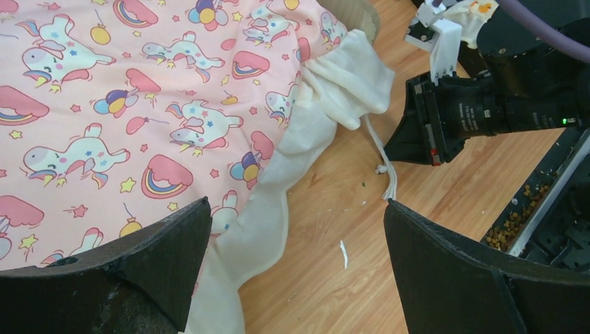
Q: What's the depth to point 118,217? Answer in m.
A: Around 0.190 m.
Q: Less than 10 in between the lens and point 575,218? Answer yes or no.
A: No.
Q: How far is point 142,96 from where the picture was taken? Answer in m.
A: Around 0.237 m.
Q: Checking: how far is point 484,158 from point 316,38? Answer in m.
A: Around 0.318 m.
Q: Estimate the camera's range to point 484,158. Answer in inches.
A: Around 17.2 in.
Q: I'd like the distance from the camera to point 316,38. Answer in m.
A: Around 0.275 m.
